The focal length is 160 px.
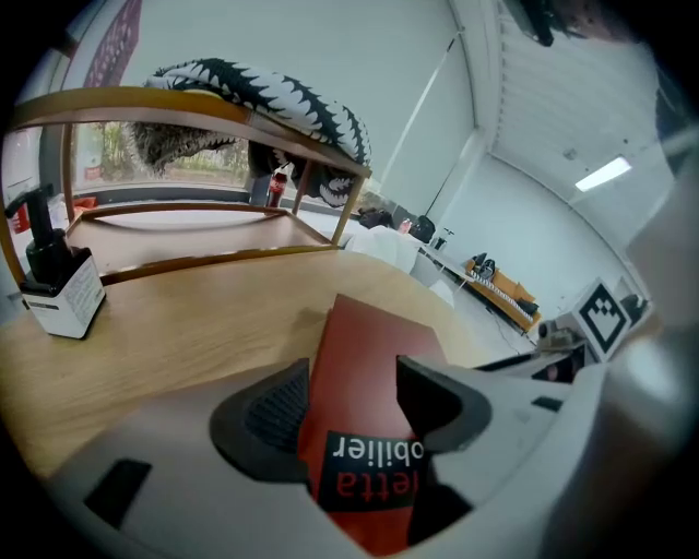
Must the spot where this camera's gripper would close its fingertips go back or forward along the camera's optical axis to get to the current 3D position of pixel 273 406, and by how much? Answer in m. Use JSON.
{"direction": "back", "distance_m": 0.055}

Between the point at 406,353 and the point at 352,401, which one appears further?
the point at 406,353

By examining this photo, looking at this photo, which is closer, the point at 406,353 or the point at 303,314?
the point at 406,353

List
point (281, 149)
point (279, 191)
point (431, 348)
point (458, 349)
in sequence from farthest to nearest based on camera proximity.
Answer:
point (279, 191) > point (281, 149) > point (458, 349) > point (431, 348)

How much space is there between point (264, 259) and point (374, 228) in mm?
870

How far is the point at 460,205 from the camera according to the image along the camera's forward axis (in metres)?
2.90

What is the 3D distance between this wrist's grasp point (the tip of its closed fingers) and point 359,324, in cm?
8.1

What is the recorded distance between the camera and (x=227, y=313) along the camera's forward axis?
16.0 cm

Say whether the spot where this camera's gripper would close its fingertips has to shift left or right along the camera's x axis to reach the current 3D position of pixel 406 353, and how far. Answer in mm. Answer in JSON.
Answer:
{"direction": "right", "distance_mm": 55}

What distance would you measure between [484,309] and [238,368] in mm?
3237

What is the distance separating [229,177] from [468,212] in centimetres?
376.9

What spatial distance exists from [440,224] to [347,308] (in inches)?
118.90

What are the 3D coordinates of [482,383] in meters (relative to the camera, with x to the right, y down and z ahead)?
(0.047, 0.039, 0.044)

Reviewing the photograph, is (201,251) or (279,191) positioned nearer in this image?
(201,251)

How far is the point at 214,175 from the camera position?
55.2 cm

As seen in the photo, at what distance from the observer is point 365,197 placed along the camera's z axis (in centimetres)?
144.1

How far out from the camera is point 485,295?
8.156ft

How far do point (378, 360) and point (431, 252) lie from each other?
4.526 ft

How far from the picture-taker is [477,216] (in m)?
2.75

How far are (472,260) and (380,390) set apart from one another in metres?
3.48

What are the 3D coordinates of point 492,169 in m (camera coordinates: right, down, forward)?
(2.787, -2.139, 2.368)

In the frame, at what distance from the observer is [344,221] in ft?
1.47

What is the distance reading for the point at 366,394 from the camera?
0.12 m

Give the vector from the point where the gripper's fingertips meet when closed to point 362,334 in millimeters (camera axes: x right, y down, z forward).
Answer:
(2, 13, 68)

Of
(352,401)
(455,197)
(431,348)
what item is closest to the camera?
(352,401)

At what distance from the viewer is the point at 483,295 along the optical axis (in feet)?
8.47

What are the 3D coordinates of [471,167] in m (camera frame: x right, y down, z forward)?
(1.963, -1.808, 2.096)
